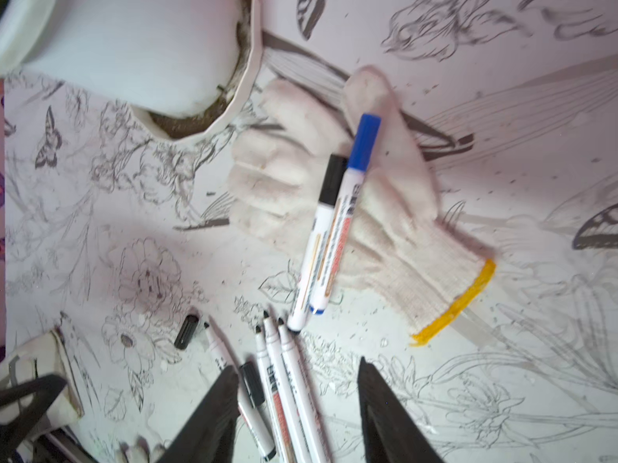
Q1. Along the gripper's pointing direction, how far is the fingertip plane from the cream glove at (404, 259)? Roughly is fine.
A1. Roughly 9 centimeters.

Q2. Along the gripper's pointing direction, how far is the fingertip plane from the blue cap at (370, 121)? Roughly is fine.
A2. Roughly 12 centimeters.

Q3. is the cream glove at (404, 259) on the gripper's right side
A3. yes

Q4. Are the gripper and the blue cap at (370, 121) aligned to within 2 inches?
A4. no

